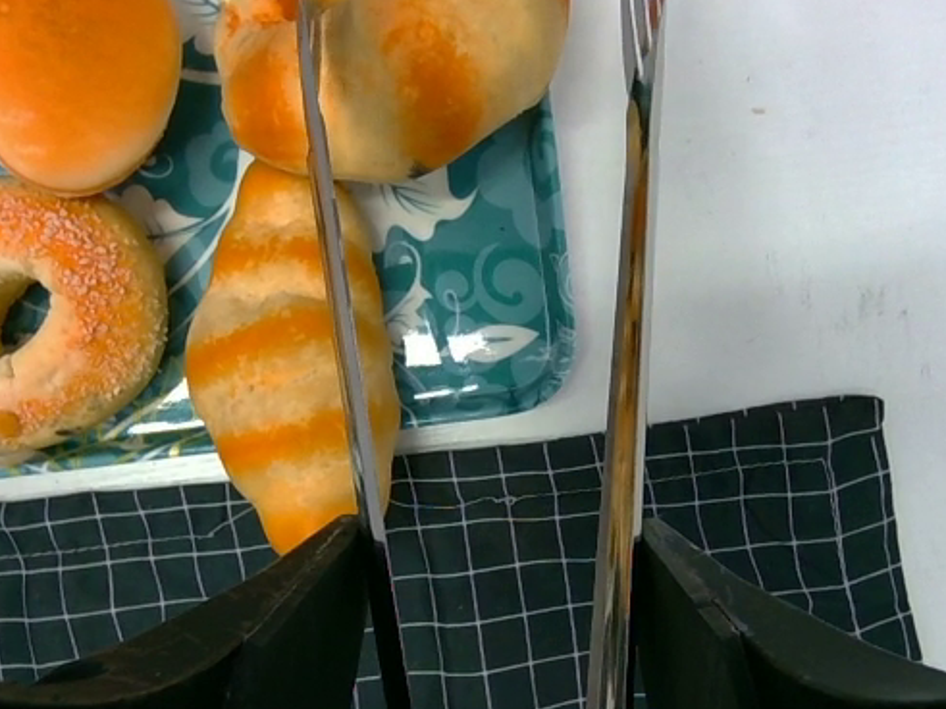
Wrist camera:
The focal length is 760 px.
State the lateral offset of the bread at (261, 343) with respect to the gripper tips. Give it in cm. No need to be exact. Left 7 cm.
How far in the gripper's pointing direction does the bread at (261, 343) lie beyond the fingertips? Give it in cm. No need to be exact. Roughly 8 cm.
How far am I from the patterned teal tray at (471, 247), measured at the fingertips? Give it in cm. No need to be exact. Roughly 13 cm.
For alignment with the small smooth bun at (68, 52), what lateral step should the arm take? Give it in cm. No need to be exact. Left 12 cm.
